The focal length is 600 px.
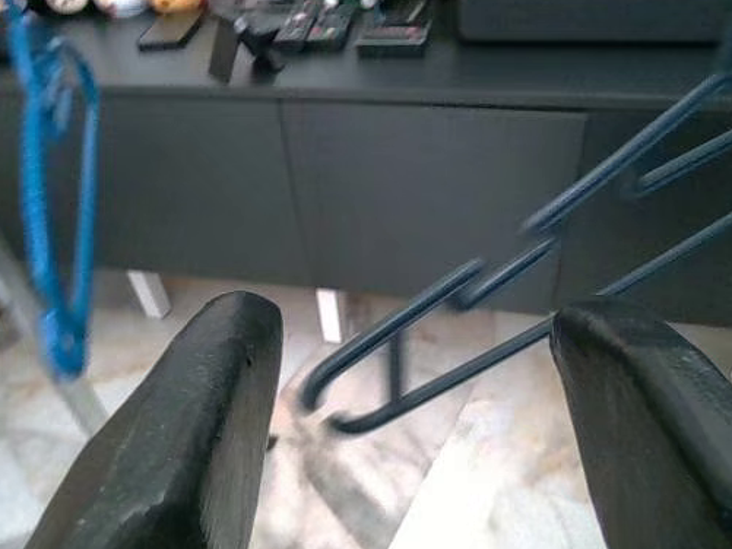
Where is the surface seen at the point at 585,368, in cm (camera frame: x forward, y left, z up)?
(9.0, -3.3, -1.4)

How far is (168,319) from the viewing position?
49.91 inches

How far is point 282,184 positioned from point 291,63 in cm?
16.8

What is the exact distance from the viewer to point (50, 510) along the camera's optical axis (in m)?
0.061

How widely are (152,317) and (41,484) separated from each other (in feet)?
1.294

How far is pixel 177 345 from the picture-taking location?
0.080m

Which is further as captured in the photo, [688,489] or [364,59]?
[364,59]

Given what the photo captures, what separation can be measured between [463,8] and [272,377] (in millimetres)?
810

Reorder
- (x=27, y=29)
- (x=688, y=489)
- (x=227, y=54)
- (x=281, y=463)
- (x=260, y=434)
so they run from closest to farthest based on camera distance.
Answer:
(x=688, y=489)
(x=260, y=434)
(x=27, y=29)
(x=227, y=54)
(x=281, y=463)

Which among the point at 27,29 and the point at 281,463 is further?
the point at 281,463

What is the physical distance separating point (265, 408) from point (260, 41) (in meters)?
0.813

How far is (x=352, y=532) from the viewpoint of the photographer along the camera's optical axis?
88.5 cm

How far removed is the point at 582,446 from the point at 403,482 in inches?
35.29

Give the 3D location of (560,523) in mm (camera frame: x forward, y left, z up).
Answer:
(866, -286, -368)

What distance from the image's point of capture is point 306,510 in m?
0.917

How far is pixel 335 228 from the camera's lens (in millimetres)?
888

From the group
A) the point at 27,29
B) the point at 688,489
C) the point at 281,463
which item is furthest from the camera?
the point at 281,463

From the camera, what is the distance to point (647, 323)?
82 mm

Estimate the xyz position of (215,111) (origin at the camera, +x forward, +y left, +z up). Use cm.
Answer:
(81.3, 20.4, 22.0)

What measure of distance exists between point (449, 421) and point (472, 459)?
0.082 meters

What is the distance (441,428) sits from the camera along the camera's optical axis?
1.005m

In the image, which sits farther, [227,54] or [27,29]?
[227,54]

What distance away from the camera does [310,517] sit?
0.909 meters
